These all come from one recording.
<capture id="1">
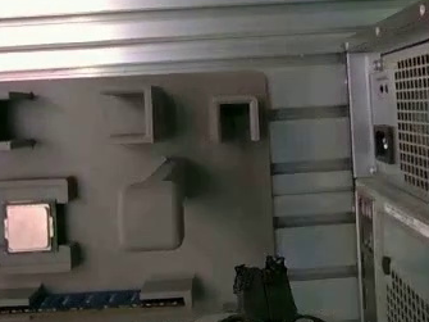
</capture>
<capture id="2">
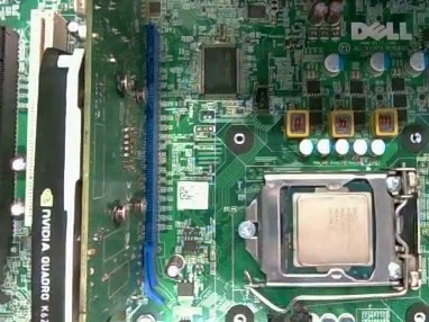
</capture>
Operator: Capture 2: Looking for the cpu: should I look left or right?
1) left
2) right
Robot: 2
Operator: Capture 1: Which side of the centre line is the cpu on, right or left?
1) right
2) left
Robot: 2
